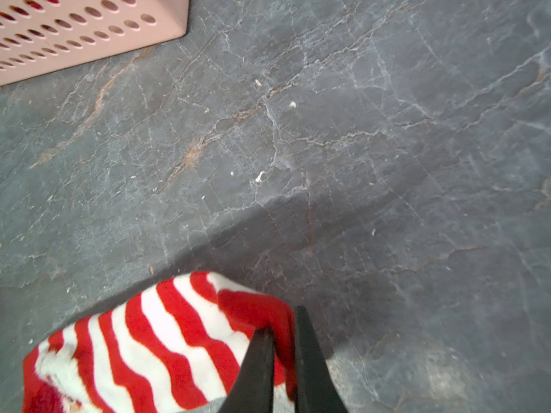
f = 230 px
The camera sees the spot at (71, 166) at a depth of 20.8 centimeters.
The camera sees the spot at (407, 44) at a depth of 12.6 centimeters.
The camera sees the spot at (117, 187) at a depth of 18.7 centimeters.
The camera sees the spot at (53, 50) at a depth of 19.7 centimeters.
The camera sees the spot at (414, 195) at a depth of 11.9 centimeters.
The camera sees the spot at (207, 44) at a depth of 17.1 centimeters.
